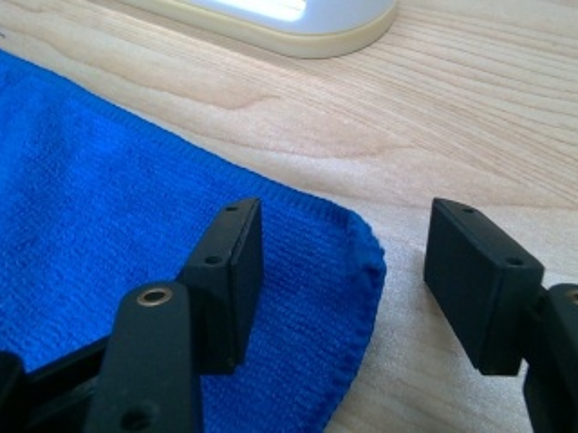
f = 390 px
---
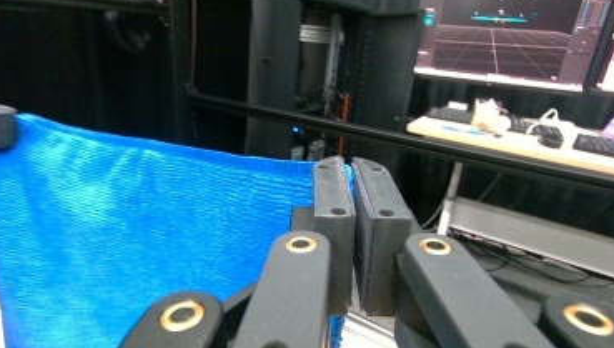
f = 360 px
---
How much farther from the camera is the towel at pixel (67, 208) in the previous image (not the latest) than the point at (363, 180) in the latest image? 3.7 centimetres
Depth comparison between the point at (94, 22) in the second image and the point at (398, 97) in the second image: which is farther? the point at (398, 97) in the second image
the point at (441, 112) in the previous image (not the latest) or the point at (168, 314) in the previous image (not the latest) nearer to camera the point at (168, 314) in the previous image (not the latest)
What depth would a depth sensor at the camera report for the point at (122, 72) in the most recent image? 130.4 centimetres
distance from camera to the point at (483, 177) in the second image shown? 170.4 centimetres
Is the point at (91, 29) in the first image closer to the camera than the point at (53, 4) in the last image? yes
